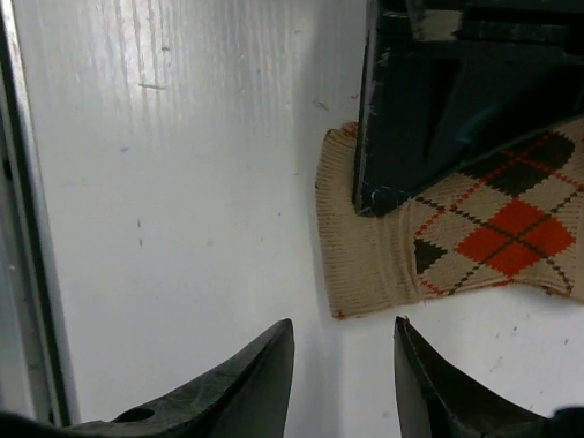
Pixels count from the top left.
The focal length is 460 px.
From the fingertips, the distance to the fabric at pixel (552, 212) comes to 118 millimetres.
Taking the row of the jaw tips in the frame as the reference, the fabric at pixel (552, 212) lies above it.
